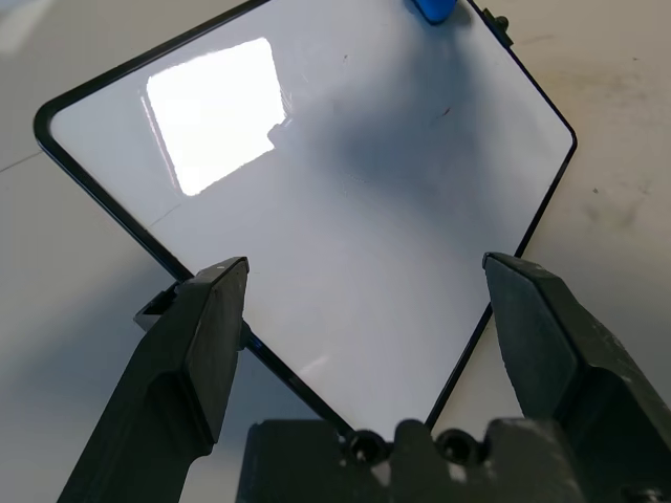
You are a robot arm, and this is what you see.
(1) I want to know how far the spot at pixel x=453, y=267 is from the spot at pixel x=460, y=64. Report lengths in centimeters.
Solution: 14.7 centimeters
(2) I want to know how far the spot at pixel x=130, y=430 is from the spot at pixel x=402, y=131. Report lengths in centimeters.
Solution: 21.3 centimeters
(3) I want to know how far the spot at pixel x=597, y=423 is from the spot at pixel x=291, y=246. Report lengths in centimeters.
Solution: 13.7 centimeters
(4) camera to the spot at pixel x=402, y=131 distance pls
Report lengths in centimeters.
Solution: 24.0 centimeters
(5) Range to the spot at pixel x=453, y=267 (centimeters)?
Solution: 23.0 centimeters
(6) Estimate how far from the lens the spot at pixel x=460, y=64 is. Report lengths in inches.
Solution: 11.1 inches
